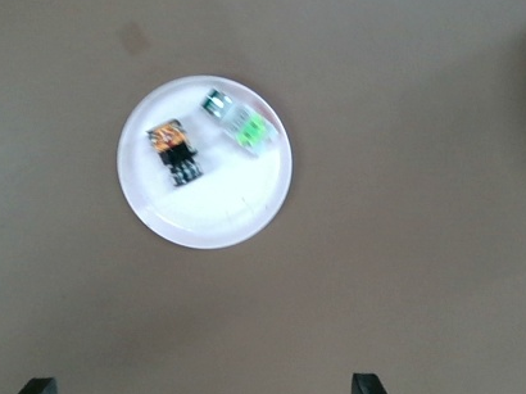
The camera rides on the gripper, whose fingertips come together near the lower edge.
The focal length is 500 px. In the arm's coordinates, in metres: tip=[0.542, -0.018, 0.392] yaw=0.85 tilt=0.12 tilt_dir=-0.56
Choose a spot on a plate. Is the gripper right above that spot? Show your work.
Plate: at (230, 203)
Where the gripper would land: (222, 183)
Error right in the image ≈ 0.008 m
Error up in the image ≈ -0.022 m
Image right, in the arm's axes = (cos(yaw), sin(yaw)) = (cos(0.85), sin(0.85)) = (0.660, 0.751)
Image up, in the arm's axes = (-sin(yaw), cos(yaw)) = (-0.751, 0.660)
Move = error right × image right + error up × image up = 0.008 × (0.660, 0.751) + (-0.022) × (-0.751, 0.660) = (0.022, -0.009) m
Target = tip + move = (0.542, -0.018) + (0.022, -0.009) = (0.564, -0.027) m
Length of the move = √(0.022² + (-0.009)²) = 0.024 m
Lined up (within 0.02 m)? 0.024 ≥ 0.02, so no
